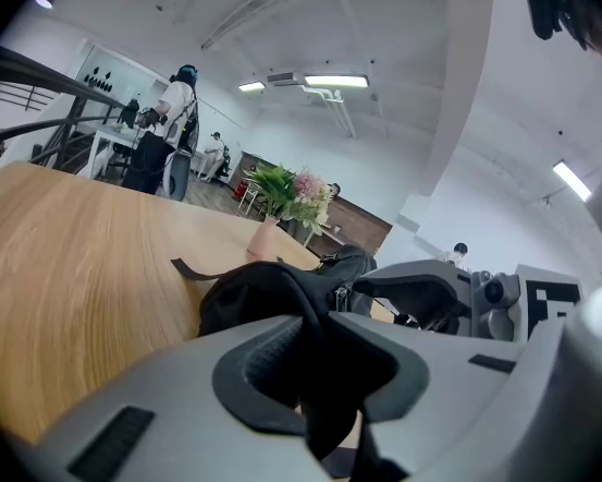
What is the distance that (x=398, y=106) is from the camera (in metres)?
1.964

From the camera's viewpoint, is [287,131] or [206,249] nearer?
[206,249]

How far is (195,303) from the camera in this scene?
0.239 metres

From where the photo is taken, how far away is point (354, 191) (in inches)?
123.32

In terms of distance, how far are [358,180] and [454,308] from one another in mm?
3409

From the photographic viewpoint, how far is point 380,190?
9.381ft

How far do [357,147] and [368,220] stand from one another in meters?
1.620

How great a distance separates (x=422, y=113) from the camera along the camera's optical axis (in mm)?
1804

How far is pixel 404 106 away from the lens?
1894 mm

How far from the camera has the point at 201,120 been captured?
385.3cm

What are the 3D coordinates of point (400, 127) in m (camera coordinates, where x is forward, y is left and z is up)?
(2.474, -1.911, 2.231)

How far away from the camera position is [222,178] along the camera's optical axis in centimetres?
511.9

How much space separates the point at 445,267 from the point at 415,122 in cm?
346.7

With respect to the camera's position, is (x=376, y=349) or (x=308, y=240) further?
(x=308, y=240)

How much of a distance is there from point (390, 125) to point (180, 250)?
3.801 meters

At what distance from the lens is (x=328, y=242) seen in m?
3.395

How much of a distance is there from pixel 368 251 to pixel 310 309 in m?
3.170

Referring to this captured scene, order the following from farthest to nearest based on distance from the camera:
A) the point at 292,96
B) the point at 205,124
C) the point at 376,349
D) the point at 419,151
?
1. the point at 205,124
2. the point at 292,96
3. the point at 419,151
4. the point at 376,349

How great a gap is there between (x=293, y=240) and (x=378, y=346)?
2.794 feet

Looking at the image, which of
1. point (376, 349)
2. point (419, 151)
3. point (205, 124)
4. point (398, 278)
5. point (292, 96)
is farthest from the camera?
point (205, 124)

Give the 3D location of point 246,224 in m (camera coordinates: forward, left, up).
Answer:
(0.723, 0.245, 0.075)

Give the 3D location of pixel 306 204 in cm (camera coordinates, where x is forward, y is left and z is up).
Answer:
(44.5, -1.4, 10.1)
